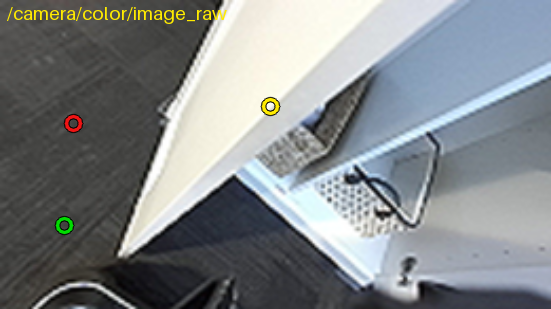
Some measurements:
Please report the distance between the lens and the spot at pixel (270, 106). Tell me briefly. Estimated at 12.8 cm.
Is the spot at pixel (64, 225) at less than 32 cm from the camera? No.
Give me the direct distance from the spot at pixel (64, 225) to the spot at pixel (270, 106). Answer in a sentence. The distance is about 67.4 cm.
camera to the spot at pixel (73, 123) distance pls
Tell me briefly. About 69.4 cm from the camera.
